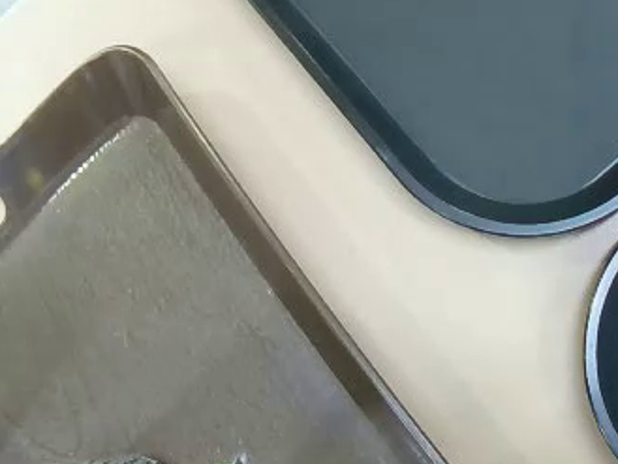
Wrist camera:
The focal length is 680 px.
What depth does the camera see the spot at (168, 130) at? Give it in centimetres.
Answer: 28.3cm
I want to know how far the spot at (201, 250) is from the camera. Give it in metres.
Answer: 0.270m
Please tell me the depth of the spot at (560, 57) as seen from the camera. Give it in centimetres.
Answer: 23.9cm
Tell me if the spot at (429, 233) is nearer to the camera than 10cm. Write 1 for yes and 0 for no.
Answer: 0
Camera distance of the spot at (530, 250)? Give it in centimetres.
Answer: 23.3cm
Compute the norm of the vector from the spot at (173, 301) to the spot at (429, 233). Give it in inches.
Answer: 4.1in
